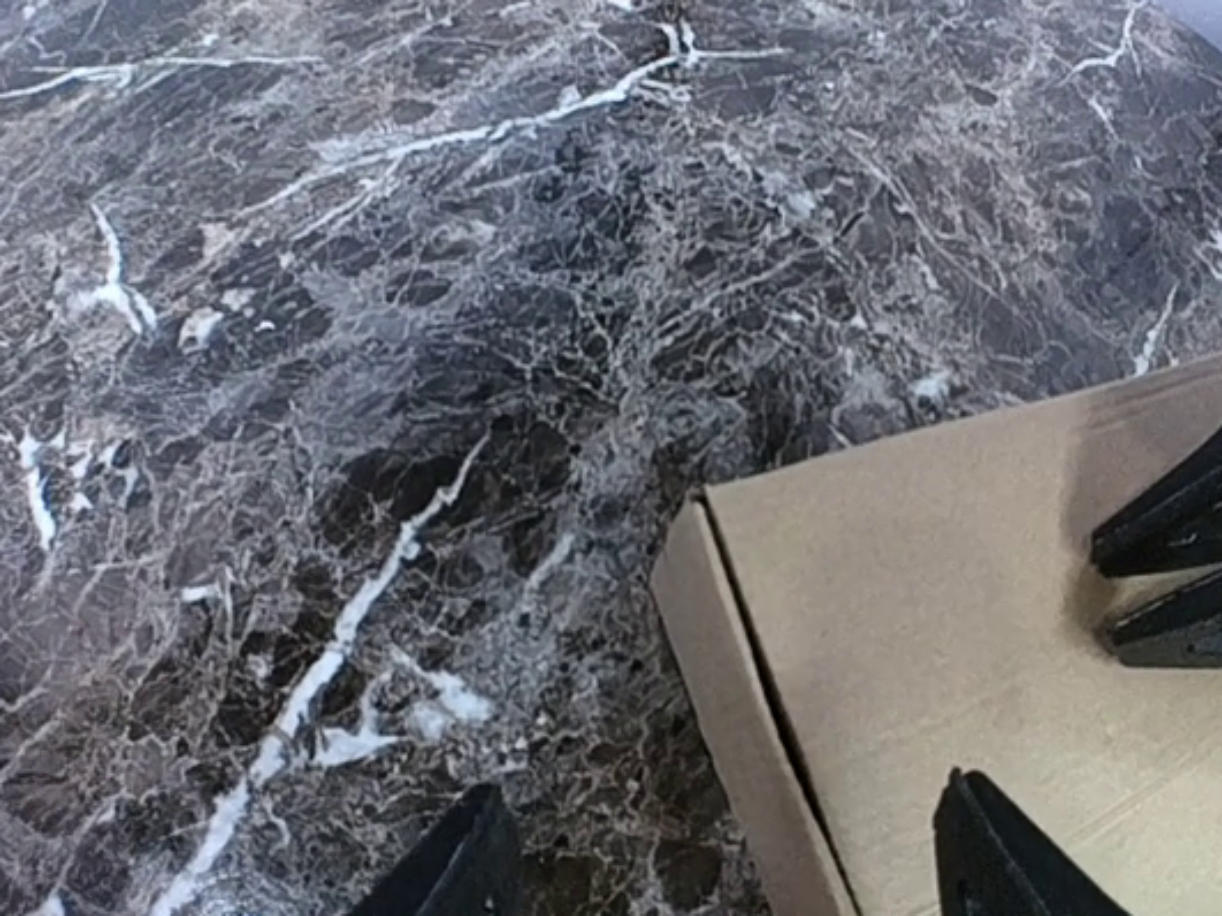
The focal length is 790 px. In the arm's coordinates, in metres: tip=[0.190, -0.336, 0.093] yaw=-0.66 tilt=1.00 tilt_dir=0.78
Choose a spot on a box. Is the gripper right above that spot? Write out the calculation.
Box: pixel (882, 606)
Spot straight below the gripper: (655, 832)
Error right in the image ≈ 0.036 m
Error up in the image ≈ 0.040 m
Image right, in the arm's axes = (cos(yaw), sin(yaw)) = (cos(-0.66), sin(-0.66)) = (0.790, -0.613)
Image up, in the arm's axes = (-sin(yaw), cos(yaw)) = (0.613, 0.790)
Move = error right × image right + error up × image up = 0.036 × (0.790, -0.613) + 0.040 × (0.613, 0.790) = (0.053, 0.010) m
Target = tip + move = (0.190, -0.336) + (0.053, 0.010) = (0.243, -0.326) m
Length of the move = √(0.053² + 0.010²) = 0.054 m
Lined up (within 0.02 m)? 0.054 ≥ 0.02, so no
